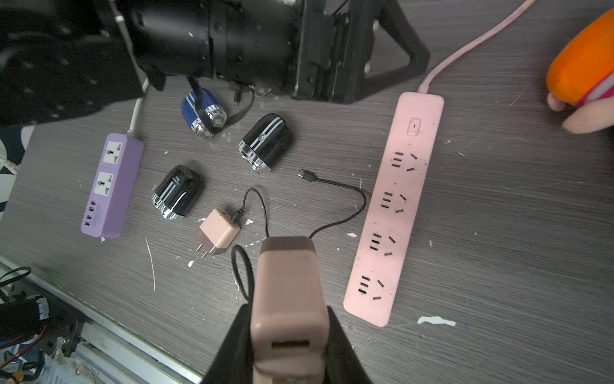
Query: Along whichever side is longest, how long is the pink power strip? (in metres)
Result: 0.229m
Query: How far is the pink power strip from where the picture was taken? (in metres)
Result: 0.223m
